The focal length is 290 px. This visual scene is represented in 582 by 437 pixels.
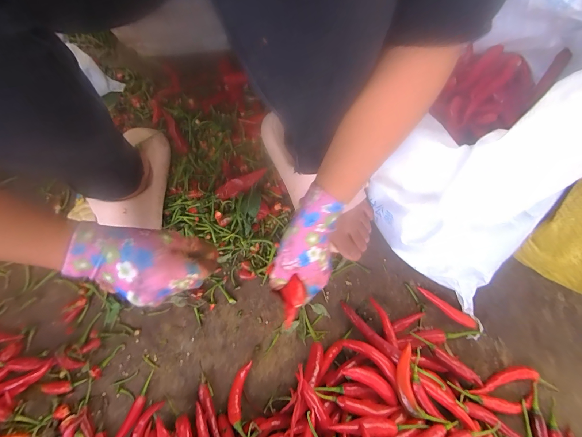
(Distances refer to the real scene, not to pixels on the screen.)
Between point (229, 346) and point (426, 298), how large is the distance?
316mm

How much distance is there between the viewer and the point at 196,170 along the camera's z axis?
0.480 metres

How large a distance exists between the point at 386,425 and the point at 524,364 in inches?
10.01

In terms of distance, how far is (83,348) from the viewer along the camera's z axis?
0.439 m

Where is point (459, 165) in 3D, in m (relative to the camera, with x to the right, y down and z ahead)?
(0.166, -0.052, 0.288)

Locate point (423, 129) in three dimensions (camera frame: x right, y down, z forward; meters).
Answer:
(0.137, -0.092, 0.304)

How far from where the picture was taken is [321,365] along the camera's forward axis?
41.8cm

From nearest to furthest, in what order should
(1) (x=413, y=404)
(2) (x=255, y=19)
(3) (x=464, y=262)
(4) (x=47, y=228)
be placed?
(2) (x=255, y=19)
(4) (x=47, y=228)
(1) (x=413, y=404)
(3) (x=464, y=262)

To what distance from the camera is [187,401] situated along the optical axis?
17.01 inches

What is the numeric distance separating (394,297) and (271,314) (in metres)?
0.199

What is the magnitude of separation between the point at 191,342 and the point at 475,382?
0.417 m

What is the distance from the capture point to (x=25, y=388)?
0.424 m

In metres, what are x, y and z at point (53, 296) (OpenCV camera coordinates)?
(-0.389, 0.127, 0.478)

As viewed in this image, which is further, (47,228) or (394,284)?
(394,284)

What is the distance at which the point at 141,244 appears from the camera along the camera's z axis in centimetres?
29.6

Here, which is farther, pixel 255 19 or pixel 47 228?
pixel 47 228

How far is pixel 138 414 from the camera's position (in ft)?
1.371

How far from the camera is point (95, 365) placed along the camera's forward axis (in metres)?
0.439

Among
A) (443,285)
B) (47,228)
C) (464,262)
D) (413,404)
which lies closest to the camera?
(47,228)

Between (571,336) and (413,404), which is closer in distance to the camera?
(413,404)

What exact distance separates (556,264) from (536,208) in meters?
0.079

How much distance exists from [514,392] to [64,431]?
2.153ft

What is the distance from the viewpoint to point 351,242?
44.9 centimetres
